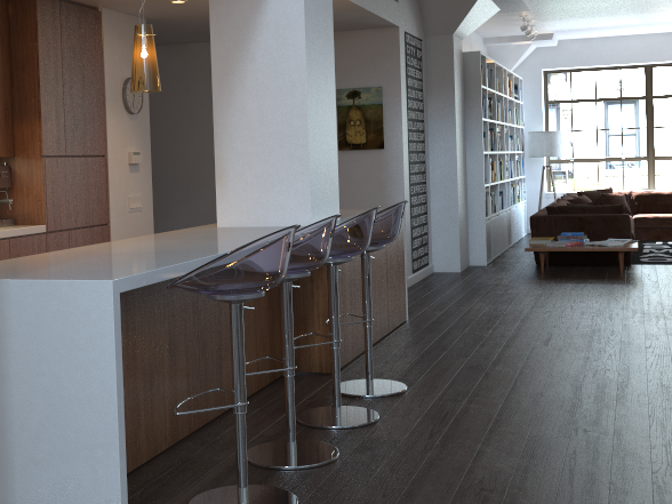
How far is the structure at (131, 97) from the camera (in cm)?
833.1
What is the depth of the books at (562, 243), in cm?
1061.4
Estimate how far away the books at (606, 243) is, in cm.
1046.9
